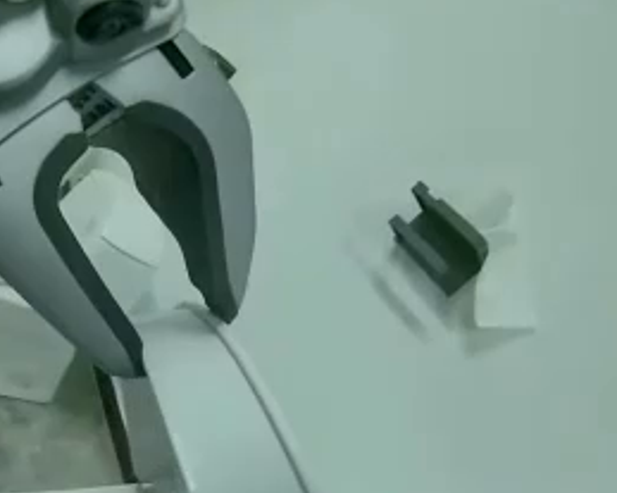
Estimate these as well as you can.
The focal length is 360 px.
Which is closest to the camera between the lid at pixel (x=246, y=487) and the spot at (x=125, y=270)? The lid at pixel (x=246, y=487), by the look of it.
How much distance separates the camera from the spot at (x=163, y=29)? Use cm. 11.1 cm.
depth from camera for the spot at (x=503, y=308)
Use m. It's about 0.556 m away.
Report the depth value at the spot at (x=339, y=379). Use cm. It's about 66.8 cm away.
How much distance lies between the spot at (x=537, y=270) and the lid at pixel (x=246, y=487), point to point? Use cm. Roughly 62.6 cm in a straight line.
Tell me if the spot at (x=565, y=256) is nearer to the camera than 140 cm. Yes.
